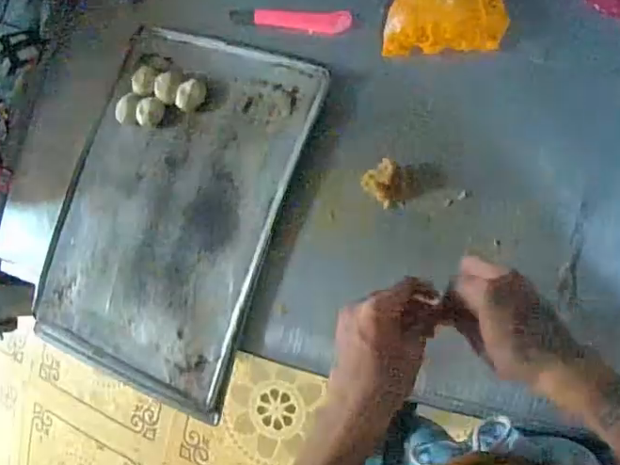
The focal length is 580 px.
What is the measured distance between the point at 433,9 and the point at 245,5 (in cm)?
26.2

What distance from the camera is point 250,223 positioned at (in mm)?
692

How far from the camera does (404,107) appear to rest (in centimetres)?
67.0

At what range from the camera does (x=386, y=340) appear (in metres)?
0.460

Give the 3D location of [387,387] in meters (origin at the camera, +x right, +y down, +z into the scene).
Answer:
(0.061, 0.126, 0.458)

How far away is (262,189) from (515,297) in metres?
0.353

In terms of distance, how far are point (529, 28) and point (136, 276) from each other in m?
0.577

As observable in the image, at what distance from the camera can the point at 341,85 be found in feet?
2.266

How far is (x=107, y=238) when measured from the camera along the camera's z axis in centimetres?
74.5

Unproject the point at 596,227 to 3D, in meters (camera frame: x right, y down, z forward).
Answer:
(0.316, -0.008, 0.587)

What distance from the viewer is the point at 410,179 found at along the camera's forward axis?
0.649 metres

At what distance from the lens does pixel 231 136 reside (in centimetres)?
71.3

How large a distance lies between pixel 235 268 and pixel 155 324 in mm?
129

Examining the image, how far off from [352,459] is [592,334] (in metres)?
0.316

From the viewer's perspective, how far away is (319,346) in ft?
2.166

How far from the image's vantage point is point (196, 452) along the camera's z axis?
4.882 ft

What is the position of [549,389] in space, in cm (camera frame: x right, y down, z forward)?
(19.3, 13.0, 43.3)
